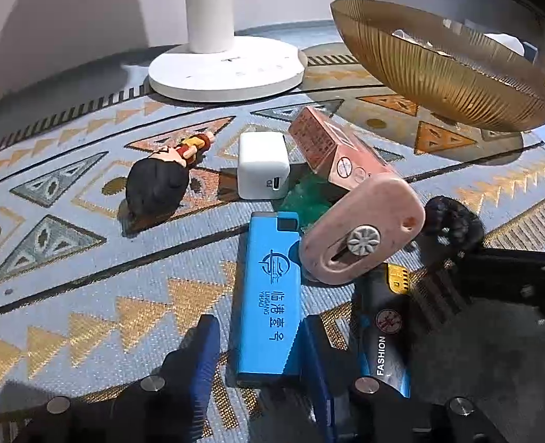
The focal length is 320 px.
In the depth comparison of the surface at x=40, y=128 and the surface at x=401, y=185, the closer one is the surface at x=401, y=185.
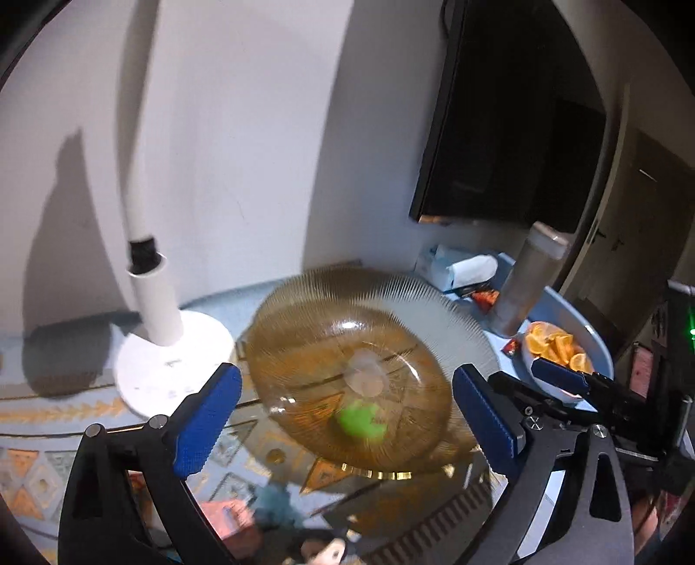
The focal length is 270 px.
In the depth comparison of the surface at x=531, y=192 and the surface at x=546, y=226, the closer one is the surface at x=546, y=226.
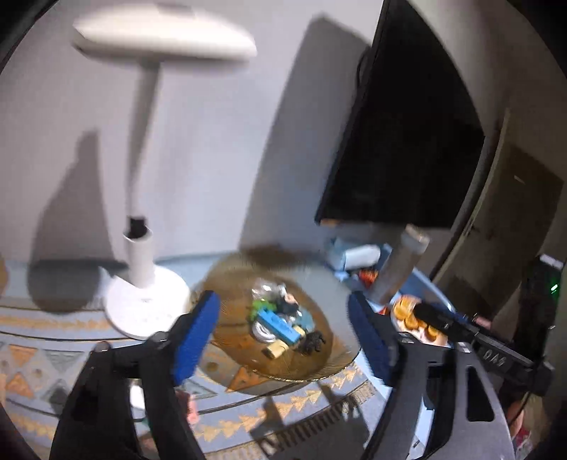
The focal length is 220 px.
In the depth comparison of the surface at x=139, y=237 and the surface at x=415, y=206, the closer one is the surface at x=139, y=237.
